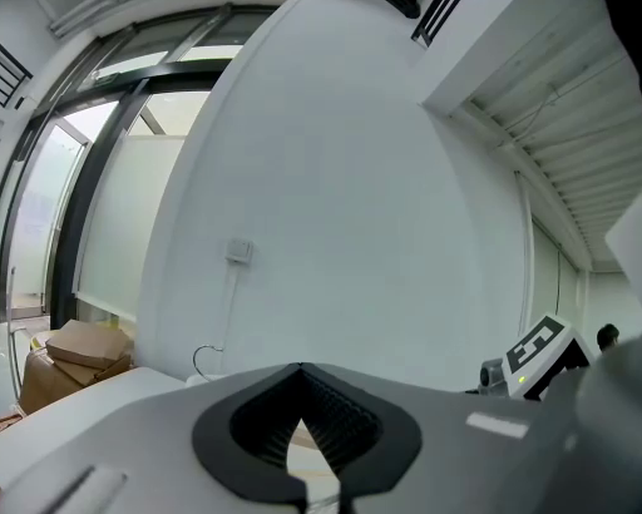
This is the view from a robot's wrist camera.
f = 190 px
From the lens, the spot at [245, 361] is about 621 millimeters away.
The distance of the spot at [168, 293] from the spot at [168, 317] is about 95 millimeters.
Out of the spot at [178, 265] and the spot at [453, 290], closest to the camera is the spot at [178, 265].
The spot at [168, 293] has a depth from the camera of 587 millimeters.
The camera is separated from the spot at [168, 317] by 574 millimeters.
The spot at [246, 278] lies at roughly 666 millimeters from the camera.
